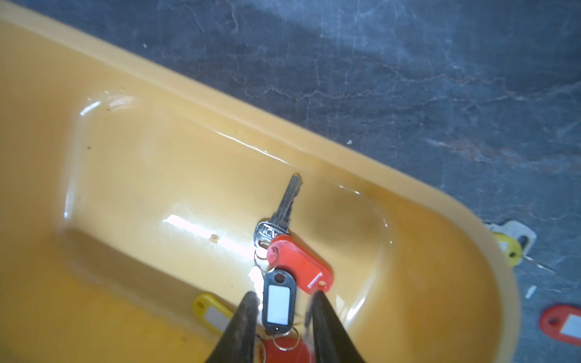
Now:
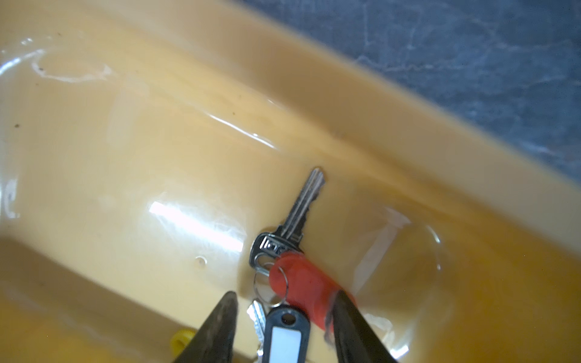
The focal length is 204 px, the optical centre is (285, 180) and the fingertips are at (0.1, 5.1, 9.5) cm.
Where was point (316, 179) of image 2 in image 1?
[296, 181]
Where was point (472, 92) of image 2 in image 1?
[389, 109]
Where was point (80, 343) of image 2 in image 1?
[127, 305]
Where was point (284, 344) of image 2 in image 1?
[278, 297]
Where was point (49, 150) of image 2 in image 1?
[110, 163]
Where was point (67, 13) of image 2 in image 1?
[128, 74]
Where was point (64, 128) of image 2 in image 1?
[121, 147]
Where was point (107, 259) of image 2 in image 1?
[147, 241]
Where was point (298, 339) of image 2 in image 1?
[288, 294]
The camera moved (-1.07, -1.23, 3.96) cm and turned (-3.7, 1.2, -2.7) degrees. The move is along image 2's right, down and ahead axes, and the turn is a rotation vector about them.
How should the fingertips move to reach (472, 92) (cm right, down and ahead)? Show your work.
Same point in image 1: (389, 109)
Lens distortion: small
Without the rotation = (389, 109) rotated by (3.7, -1.2, 2.7) degrees = (390, 100)
Shift in x = 390 - 472 = -82 px
Pixels from centre = 390 - 285 = 105 px
Depth = (focal length × move right - pixels from centre × move ahead) / shift = (204 × (-1.07) - 105 × 3.96) / (-82) = (-218.28 - 415.8) / (-82) = -634.08 / (-82) = 7.7 cm
Right of the camera ≈ 7.2 cm
Down from the camera ≈ -3.1 cm
Offset = (right, down, depth) - fingertips = (7.2, -3.1, 7.7) - (0.1, 5.1, 9.5) = (7.1, -8.2, -1.8) cm
Between the fingers? no
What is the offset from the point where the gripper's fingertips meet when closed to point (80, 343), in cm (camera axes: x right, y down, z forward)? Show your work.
Same point in image 1: (127, 305)
Lens distortion: small
Without the rotation = (127, 305) rotated by (3.7, -1.2, 2.7) degrees = (120, 282)
Shift in y = 282 - 343 = -61 px
Pixels from centre = 282 - 180 = 102 px
Depth = (focal length × move down - pixels from centre × move ahead) / shift = (204 × (-1.23) - 102 × 3.96) / (-61) = (-250.92 - 403.92) / (-61) = -654.84 / (-61) = 10.7 cm
Right of the camera ≈ -10.8 cm
Down from the camera ≈ 8.1 cm
Offset = (right, down, depth) - fingertips = (-10.8, 8.1, 10.7) - (0.1, 5.1, 9.5) = (-10.9, 3.0, 1.2) cm
Between the fingers? no
